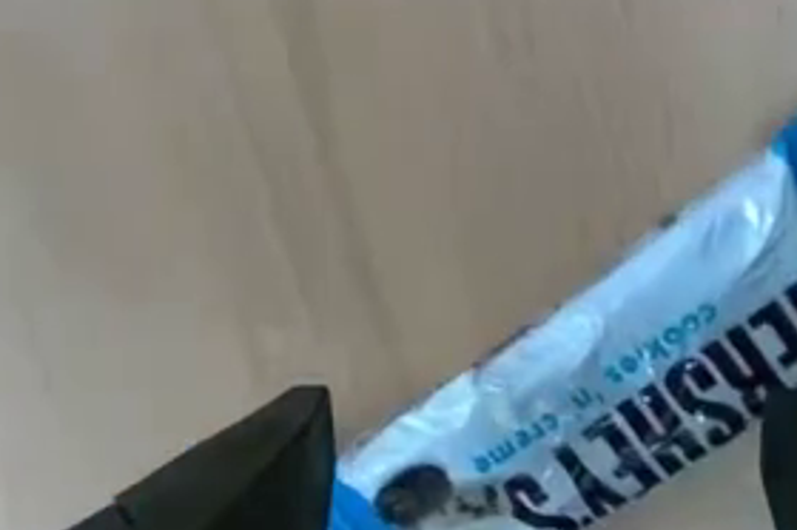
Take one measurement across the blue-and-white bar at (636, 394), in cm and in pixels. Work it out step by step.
True size: about 2.8 cm
Edge pixels: (569, 300), (687, 464)
Size in the image = sqrt((687 - 569)^2 + (464 - 300)^2) = 202 px
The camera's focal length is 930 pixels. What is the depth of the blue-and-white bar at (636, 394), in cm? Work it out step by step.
Depth = focal length * true size / size in the image = 930 * 2.8 / 202 = 12.9 cm
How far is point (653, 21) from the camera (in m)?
0.12
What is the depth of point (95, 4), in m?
0.12
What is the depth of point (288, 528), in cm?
8.6
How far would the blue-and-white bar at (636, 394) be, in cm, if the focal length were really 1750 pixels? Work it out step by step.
Depth = focal length * true size / size in the image = 1750 * 2.8 / 202 = 24.3 cm
